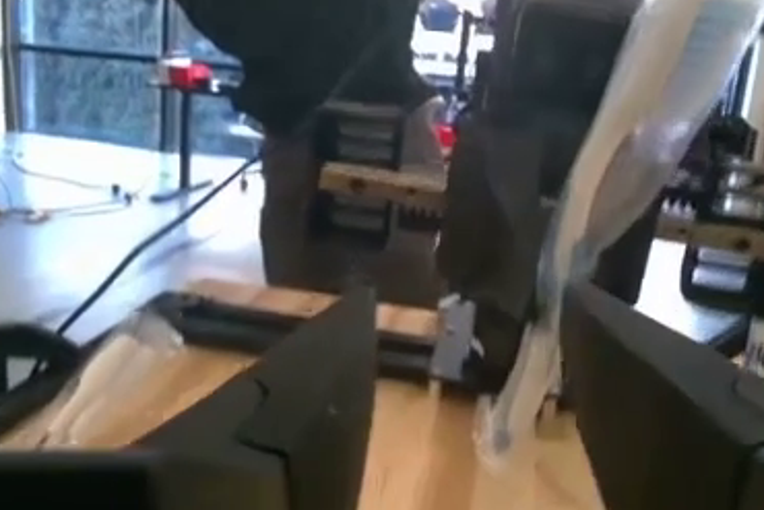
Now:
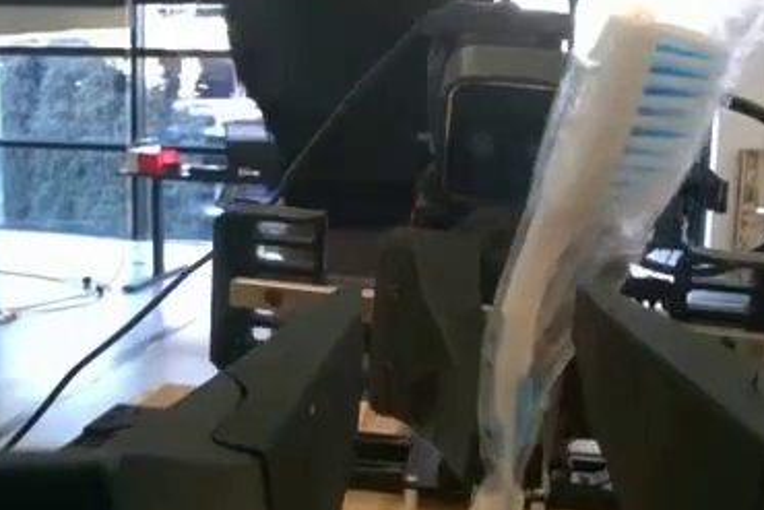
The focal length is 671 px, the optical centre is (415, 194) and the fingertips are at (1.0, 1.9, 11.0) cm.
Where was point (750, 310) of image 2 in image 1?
out of view
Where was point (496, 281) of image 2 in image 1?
[559, 176]
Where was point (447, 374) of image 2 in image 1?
[509, 248]
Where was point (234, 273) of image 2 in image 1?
[324, 160]
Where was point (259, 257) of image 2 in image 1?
[342, 149]
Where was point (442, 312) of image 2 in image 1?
[507, 199]
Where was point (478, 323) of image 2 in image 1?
[538, 213]
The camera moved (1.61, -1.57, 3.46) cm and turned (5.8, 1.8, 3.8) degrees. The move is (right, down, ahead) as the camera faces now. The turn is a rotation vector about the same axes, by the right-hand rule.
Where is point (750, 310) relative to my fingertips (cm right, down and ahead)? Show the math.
Match in image 1: out of view, so can't triangulate
Estimated depth ≈ 21.1 cm
Right of the camera = (x - centre x) * depth / focal length = (750 - 415) * 21.1 / 671 = 10.5 cm
Down from the camera = (y - centre y) * depth / focal length = (310 - 194) * 21.1 / 671 = 3.6 cm
Offset = (right, down, depth) - fingertips = (10.5, 3.6, 21.1) - (1.0, 1.9, 11.0) = (9.5, 1.7, 10.1) cm
Between the fingers? no
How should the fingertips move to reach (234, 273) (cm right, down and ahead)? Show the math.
Match in image 1: (324, 160)
Lens distortion: small
Without the rotation = (324, 160) rotated by (-5.8, -1.8, -3.8) degrees = (303, 235)
Shift in x = 303 - 234 = 69 px
Pixels from centre = 303 - 415 = -112 px
Depth = (focal length * move right - pixels from centre * move ahead) / shift = (671 * 1.61 - (-112) * 3.46) / 69 = (1080.31 - (-387.52)) / 69 = 1467.83 / 69 = 21.3 cm
Right of the camera = (x - centre x) * depth / focal length = (234 - 415) * 21.3 / 671 = -5.7 cm
Down from the camera = (y - centre y) * depth / focal length = (273 - 194) * 21.3 / 671 = 2.5 cm
Offset = (right, down, depth) - fingertips = (-5.7, 2.5, 21.3) - (1.0, 1.9, 11.0) = (-6.7, 0.6, 10.3) cm
Between the fingers? no
